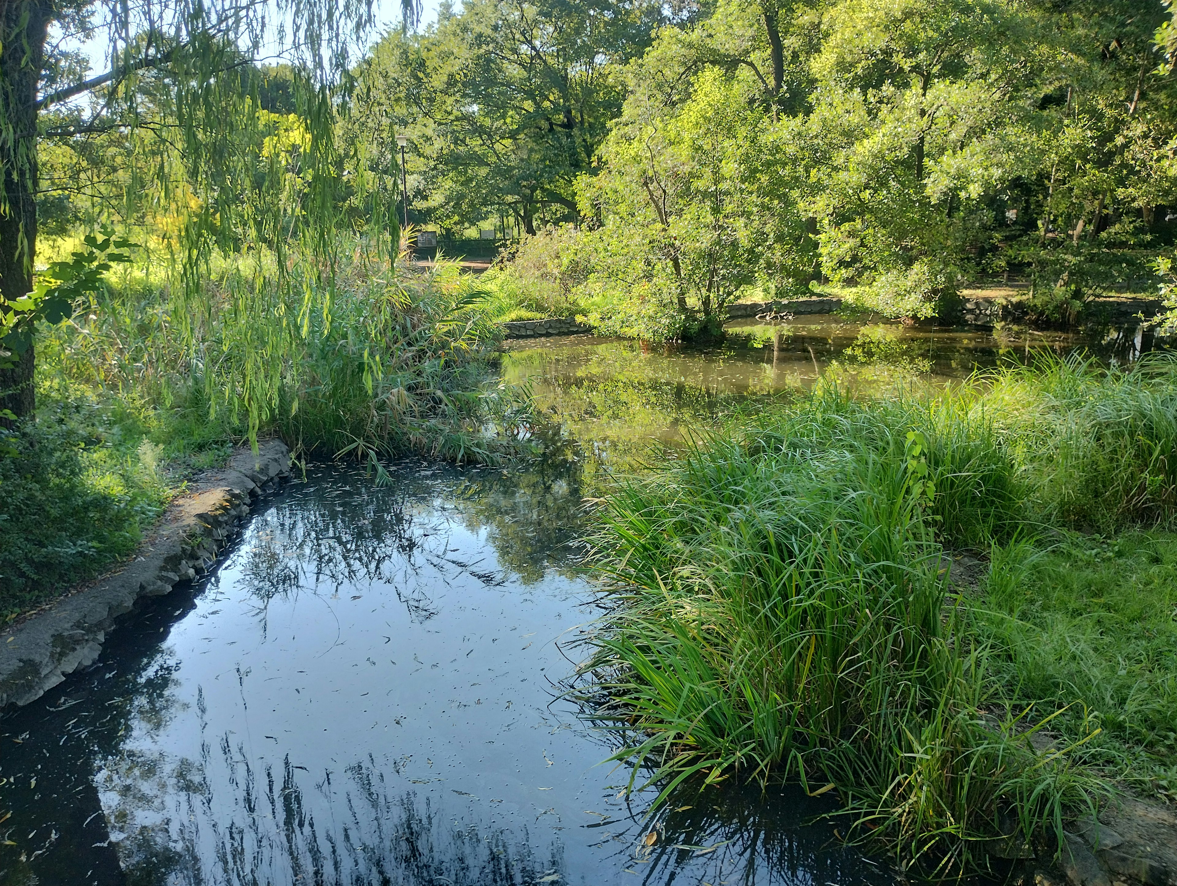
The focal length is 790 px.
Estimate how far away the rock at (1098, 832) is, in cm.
234.0
